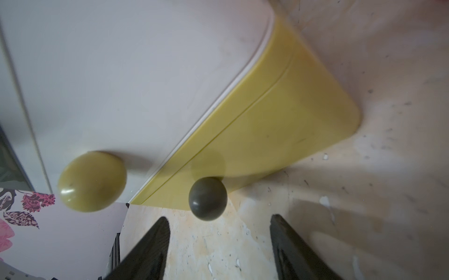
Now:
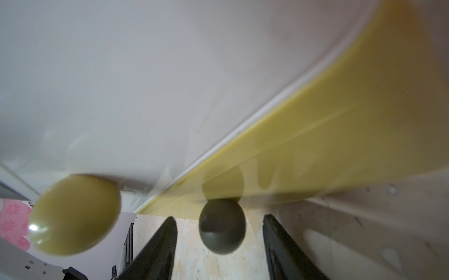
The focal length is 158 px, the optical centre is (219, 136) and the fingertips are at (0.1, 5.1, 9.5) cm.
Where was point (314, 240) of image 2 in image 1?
[278, 203]
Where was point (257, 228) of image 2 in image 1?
[238, 205]
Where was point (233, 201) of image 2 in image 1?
[217, 179]
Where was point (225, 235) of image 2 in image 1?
[211, 203]
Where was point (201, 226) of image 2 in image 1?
[190, 199]
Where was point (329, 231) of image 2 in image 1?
[288, 194]
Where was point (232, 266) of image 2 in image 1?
[217, 242]
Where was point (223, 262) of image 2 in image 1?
[210, 241]
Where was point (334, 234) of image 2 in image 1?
[291, 195]
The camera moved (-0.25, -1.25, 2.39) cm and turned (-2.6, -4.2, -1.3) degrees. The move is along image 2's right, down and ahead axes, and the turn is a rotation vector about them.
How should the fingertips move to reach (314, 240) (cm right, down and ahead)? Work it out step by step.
In image 1: (278, 203)
Lens distortion: small
Corrected for the turn = (278, 203) rotated by (2.6, 4.2, 1.3) degrees = (289, 198)
Disparity in y = 198 - 240 = -42 px
Pixels from centre = 198 - 136 = 62 px
Depth = (focal length * move down - pixels from centre * move ahead) / disparity = (158 * (-1.25) - 62 * 2.39) / (-42) = (-197.5 - 148.18) / (-42) = -345.68 / (-42) = 8.2 cm
Right of the camera: about 5.0 cm
Down from the camera: about 5.1 cm
Offset = (right, down, depth) - fingertips = (5.0, 5.1, 8.2) - (0.1, 5.1, 9.5) = (4.9, 0.0, -1.3) cm
Between the fingers? maybe
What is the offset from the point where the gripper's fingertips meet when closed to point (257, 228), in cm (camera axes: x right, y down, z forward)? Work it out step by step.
In image 1: (238, 205)
Lens distortion: small
Corrected for the turn = (238, 205) rotated by (2.6, 4.2, 1.3) degrees = (248, 198)
Disparity in y = 198 - 228 = -30 px
Pixels from centre = 198 - 136 = 62 px
Depth = (focal length * move down - pixels from centre * move ahead) / disparity = (158 * (-1.25) - 62 * 2.39) / (-30) = (-197.5 - 148.18) / (-30) = -345.68 / (-30) = 11.5 cm
Right of the camera: about 2.8 cm
Down from the camera: about 6.3 cm
Offset = (right, down, depth) - fingertips = (2.8, 6.3, 11.5) - (0.1, 5.1, 9.5) = (2.7, 1.2, 2.0) cm
Between the fingers? no
